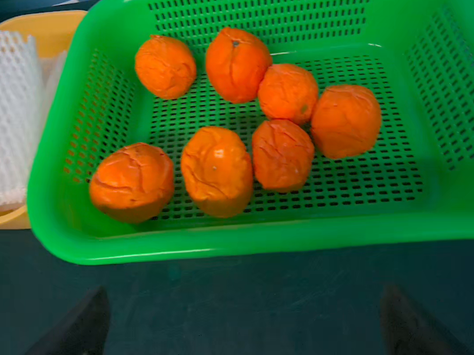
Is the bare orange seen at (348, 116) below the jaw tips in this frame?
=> No.
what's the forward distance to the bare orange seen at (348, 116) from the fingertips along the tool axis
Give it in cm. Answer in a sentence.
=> Only counting the approach direction, the bare orange seen at (348, 116) is forward of the fingertip plane by 17.7 centimetres.
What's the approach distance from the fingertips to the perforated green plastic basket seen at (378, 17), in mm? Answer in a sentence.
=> Projected onto the approach axis, the distance from the fingertips to the perforated green plastic basket seen at (378, 17) comes to 289 millimetres.
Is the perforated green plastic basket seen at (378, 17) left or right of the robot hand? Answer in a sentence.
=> Relative to the gripper, the perforated green plastic basket seen at (378, 17) is on the right.
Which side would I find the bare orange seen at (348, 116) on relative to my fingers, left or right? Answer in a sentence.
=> Relative to the end effector, the bare orange seen at (348, 116) falls on the right.
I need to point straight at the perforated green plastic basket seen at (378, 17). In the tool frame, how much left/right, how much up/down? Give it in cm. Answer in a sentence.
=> The in-plane displacement from the gripper axis to the perforated green plastic basket seen at (378, 17) amounts to 15.2 centimetres right and 5.2 centimetres up.
